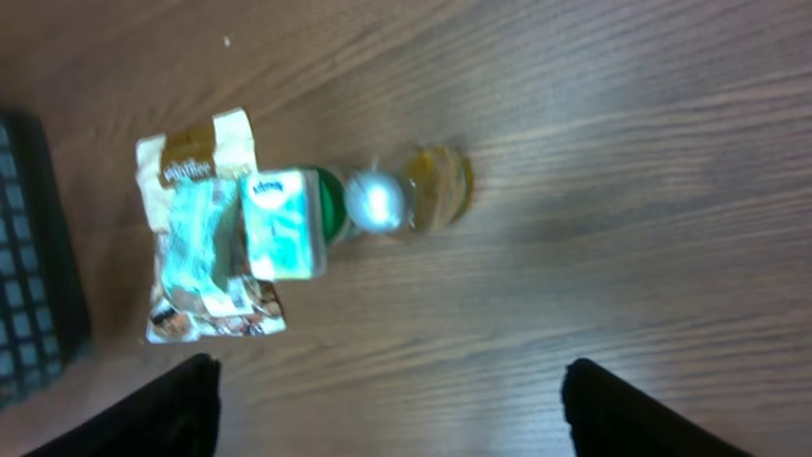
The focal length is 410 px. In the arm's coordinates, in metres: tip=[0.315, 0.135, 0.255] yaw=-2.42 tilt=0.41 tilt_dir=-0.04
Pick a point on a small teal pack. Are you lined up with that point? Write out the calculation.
Small teal pack: pixel (281, 192)
Where the gripper would land: (500, 224)
Offset right in the picture: about -0.139 m
Offset up in the picture: about 0.030 m
Picture right, in the arm's axes = (cos(yaw), sin(yaw)) = (cos(-2.42), sin(-2.42)) = (-0.751, -0.661)
Picture up, in the arm's axes = (-sin(yaw), cos(yaw)) = (0.661, -0.751)
Move = offset right * picture right + offset up * picture up = -0.139 * (-0.751, -0.661) + 0.030 * (0.661, -0.751) = (0.124, 0.069) m
Target = tip + move = (0.315, 0.135) + (0.124, 0.069) = (0.439, 0.204) m
Length of the move = sqrt(0.124^2 + 0.069^2) = 0.142 m
Lined up (within 0.02 m)? 0.142 >= 0.02, so no
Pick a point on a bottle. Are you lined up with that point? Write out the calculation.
Bottle: pixel (407, 197)
Where the gripper would land: (500, 224)
Offset right in the picture: about -0.034 m
Offset up in the picture: about 0.033 m
Picture right, in the arm's axes = (cos(yaw), sin(yaw)) = (cos(-2.42), sin(-2.42)) = (-0.751, -0.661)
Picture up, in the arm's axes = (-sin(yaw), cos(yaw)) = (0.661, -0.751)
Move = offset right * picture right + offset up * picture up = -0.034 * (-0.751, -0.661) + 0.033 * (0.661, -0.751) = (0.047, -0.002) m
Target = tip + move = (0.315, 0.135) + (0.047, -0.002) = (0.362, 0.133) m
Length of the move = sqrt(0.047^2 + (-0.002)^2) = 0.047 m
Lined up (within 0.02 m)? 0.047 >= 0.02, so no
